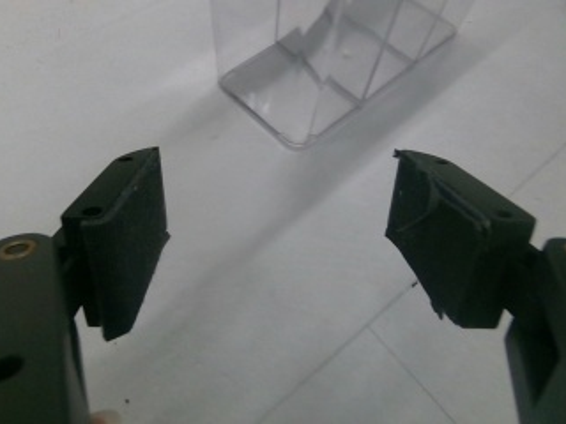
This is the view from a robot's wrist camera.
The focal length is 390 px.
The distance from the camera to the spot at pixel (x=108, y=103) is 176 millimeters.
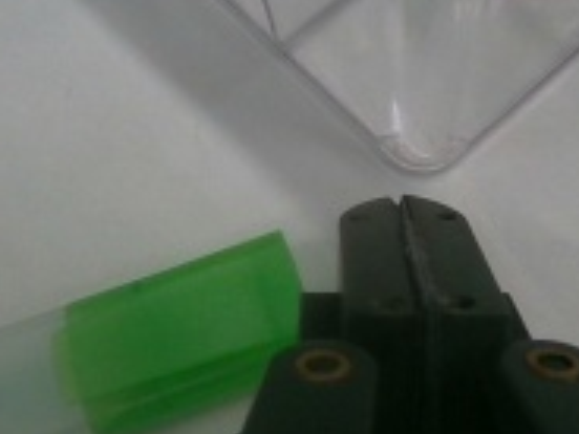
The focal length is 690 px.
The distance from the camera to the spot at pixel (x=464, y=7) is 143 millimeters.
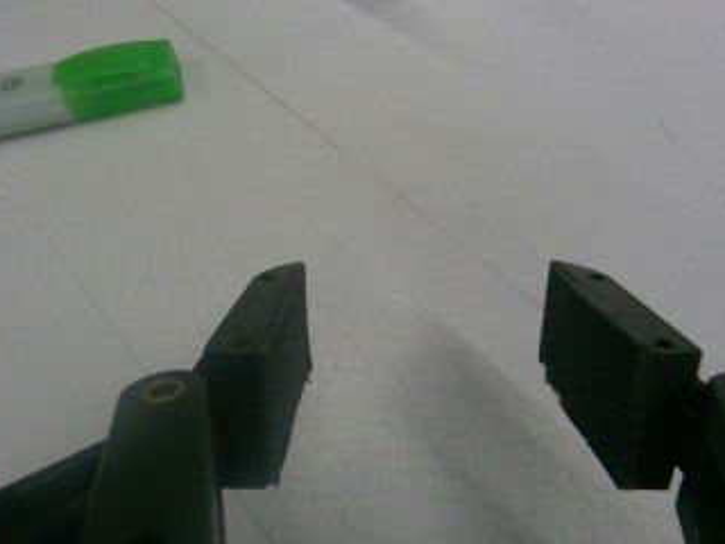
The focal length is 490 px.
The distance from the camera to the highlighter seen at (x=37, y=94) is 178 millimeters.
